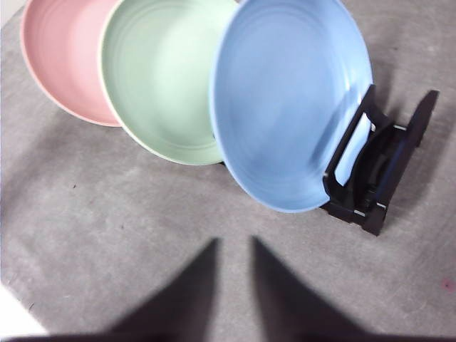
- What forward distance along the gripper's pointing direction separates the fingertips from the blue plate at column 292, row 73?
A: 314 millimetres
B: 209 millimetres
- B
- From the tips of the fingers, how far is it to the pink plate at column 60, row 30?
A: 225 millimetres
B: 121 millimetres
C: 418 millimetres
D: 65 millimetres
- C
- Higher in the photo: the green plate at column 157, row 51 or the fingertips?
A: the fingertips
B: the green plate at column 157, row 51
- B
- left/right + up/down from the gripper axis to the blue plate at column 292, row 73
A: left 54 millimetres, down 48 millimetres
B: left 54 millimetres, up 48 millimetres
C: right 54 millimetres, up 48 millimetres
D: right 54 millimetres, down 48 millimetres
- C
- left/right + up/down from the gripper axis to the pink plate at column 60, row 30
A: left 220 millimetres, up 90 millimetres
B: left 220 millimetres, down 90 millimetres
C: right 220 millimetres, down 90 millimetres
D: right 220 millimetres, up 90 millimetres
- A
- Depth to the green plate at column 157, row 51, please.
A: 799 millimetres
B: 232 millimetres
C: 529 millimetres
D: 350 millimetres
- D
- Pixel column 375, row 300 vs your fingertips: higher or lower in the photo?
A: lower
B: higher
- A
